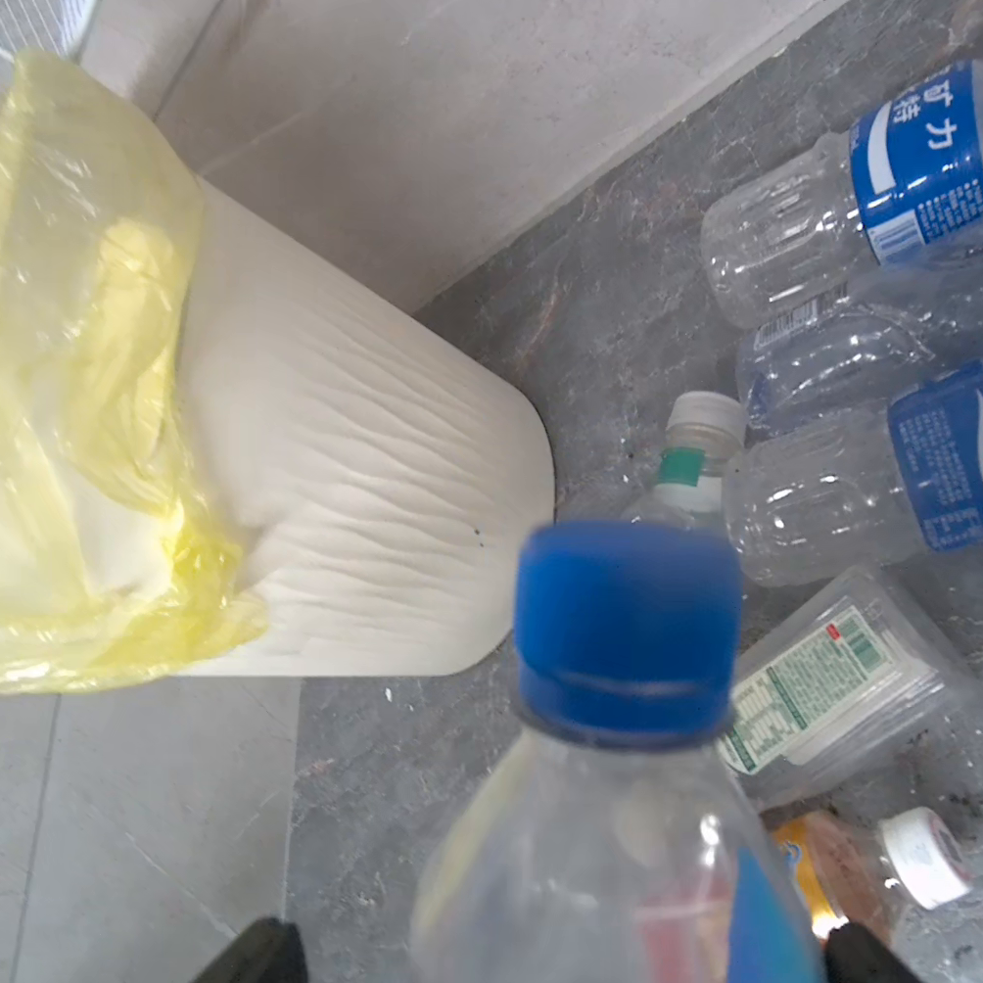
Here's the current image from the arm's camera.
Were the wrist camera rolled upside down about its lens axis, would the bottle at x=936, y=160 show up to the right or left of the blue cap at x=630, y=595?
[a] right [b] left
b
Suppose a depth sensor read the blue cap at x=630, y=595 as exactly as far away as the bottle at x=936, y=160, and the reading for the bottle at x=936, y=160 was accurate. Was the reading for the blue cap at x=630, y=595 too high or too low?
[a] too high [b] too low
a
If I poke the left side of the blue cap at x=630, y=595, as seen in the image, does it move closer to the bottle at x=936, y=160?
[a] no [b] yes
b
